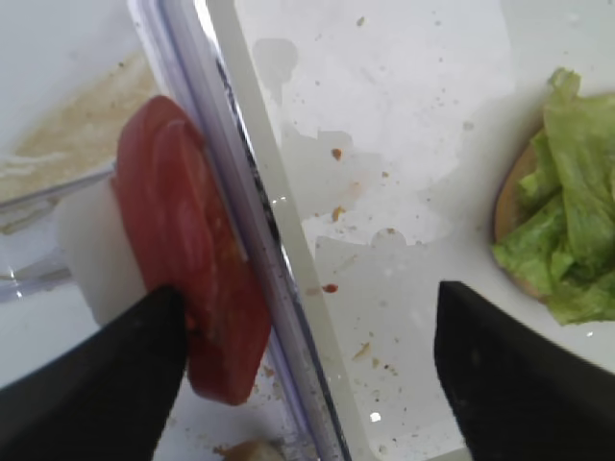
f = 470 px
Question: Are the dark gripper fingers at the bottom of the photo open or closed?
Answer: Open, with a gap between them.

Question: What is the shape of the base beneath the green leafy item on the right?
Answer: It looks round, like a disc.

Question: Please determine whether the point at (473, 102) is closer to the camera than the point at (145, 281).
Answer: no

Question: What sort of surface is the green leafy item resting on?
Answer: It is on a smooth white surface scattered with small reddish-brown bits.

Question: Report the depth value at the point at (397, 35). Report lengths in centimetres. Number only.
Answer: 16.5

Question: distance from camera to the tray seen at (404, 144) in centimetres? Number only.
Answer: 17.6

Question: If you stretched a string from the point at (336, 362) straight to the tray seen at (404, 144), how long would it be in centimetres? Number only.
Answer: 9.5

